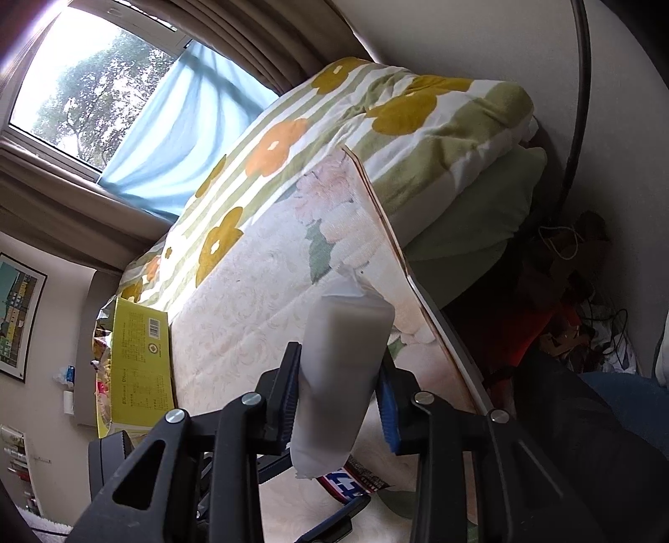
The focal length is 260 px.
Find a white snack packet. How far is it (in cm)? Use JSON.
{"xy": [338, 376], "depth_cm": 9.2}
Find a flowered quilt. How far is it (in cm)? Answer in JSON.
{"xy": [376, 109], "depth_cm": 49.7}
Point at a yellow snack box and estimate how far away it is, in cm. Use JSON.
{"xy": [141, 368], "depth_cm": 32.3}
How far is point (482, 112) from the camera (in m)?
0.30
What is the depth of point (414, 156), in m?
0.38
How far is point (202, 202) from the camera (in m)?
1.01
